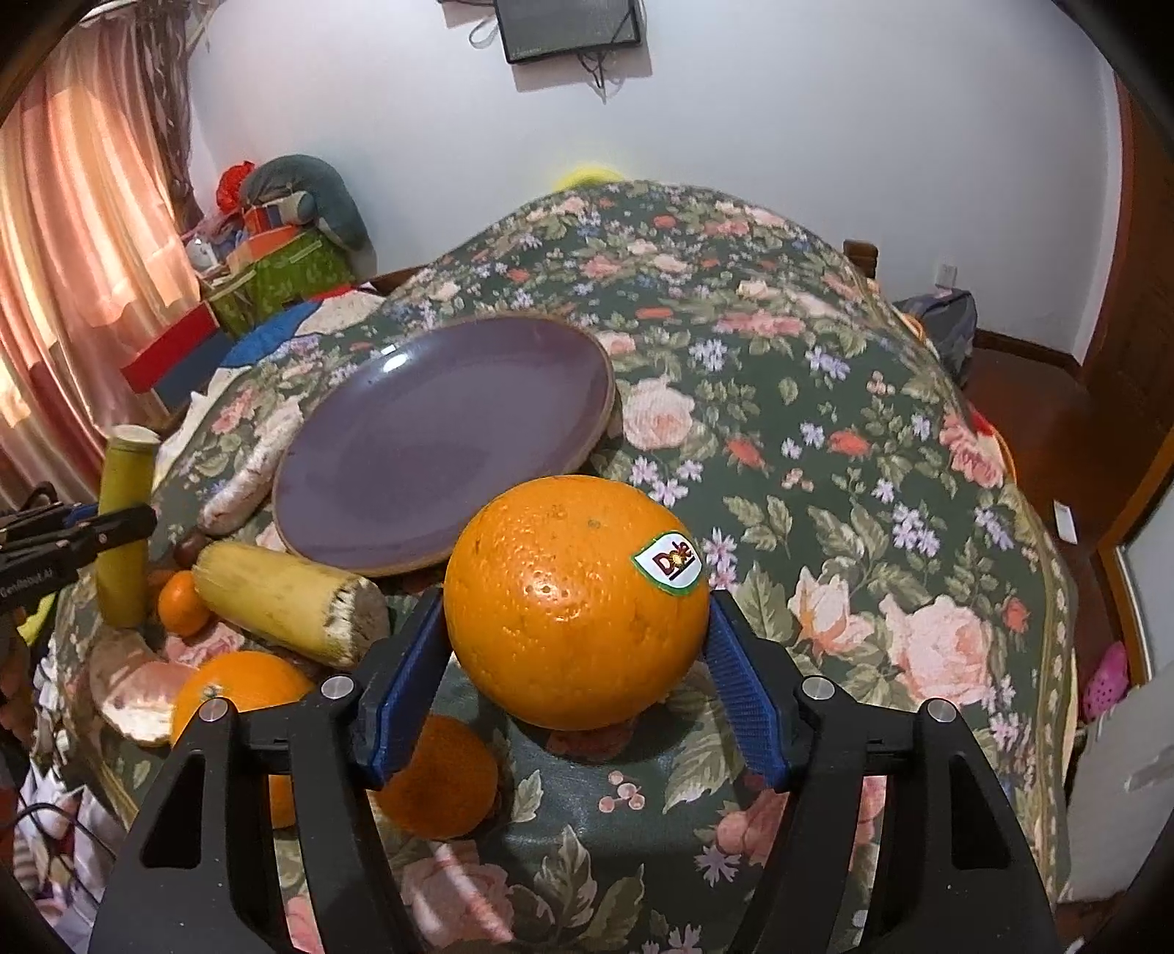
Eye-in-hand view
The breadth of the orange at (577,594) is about 60 millimeters.
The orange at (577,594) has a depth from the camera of 86 millimeters.
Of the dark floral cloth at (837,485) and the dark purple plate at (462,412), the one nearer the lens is the dark floral cloth.
